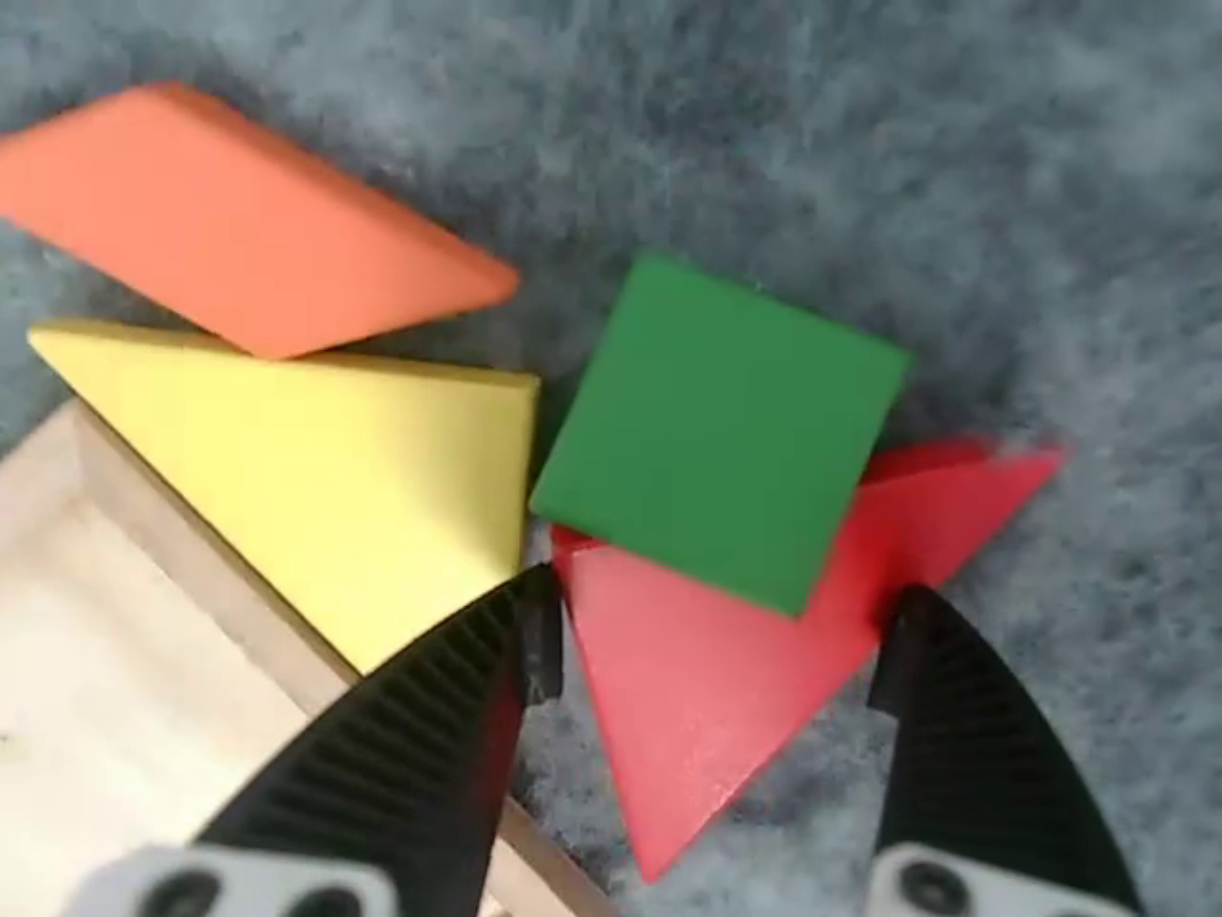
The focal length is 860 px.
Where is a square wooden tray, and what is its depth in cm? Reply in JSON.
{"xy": [159, 669], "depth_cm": 14.1}
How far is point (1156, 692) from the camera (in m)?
0.126
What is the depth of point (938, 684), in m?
0.102
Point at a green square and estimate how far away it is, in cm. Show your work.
Position in the image: (711, 453)
Endpoints: (584, 376), (855, 486)
Span in pixels = √((855 - 584)² + (486 - 376)²) = 292 px
Actual span ≈ 3.8 cm
Depth = focal length · actual span / span in pixels = 860 · 3.8 / 292 = 11.2 cm
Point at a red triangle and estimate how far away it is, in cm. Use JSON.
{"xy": [707, 679], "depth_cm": 13.3}
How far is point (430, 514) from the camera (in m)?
0.130
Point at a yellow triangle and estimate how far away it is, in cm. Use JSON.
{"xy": [363, 478], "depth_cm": 12.9}
